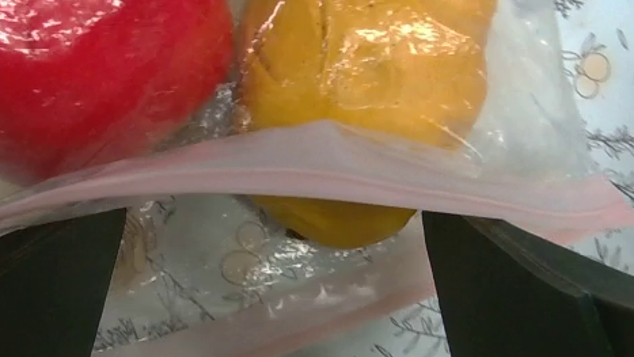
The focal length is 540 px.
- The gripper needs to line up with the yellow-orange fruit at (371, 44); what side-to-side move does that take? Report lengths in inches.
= 1.0 to the right
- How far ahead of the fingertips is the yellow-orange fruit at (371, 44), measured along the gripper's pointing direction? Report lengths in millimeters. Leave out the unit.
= 18
